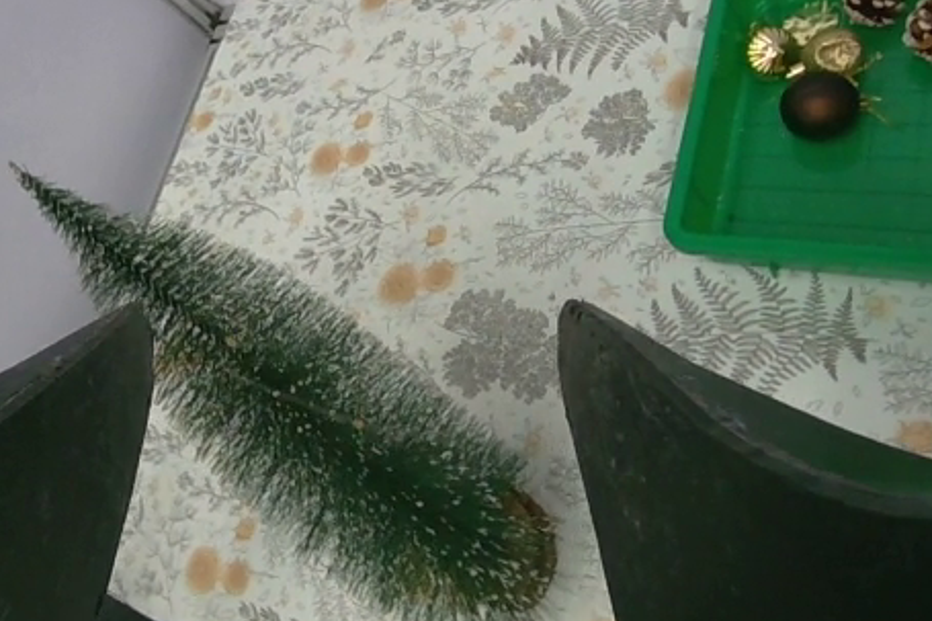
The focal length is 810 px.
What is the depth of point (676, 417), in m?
0.094
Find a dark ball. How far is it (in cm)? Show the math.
Position in the image: (824, 101)
Edges: (821, 72), (821, 140)
Size in pixels = 140 − 72 = 68 px
True size ≈ 4.5 cm
Depth = focal length × true size / size in pixels = 810 × 4.5 / 68 = 53.6 cm
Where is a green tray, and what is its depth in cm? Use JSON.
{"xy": [892, 201], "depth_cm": 51.2}
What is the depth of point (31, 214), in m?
0.929
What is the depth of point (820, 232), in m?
0.529
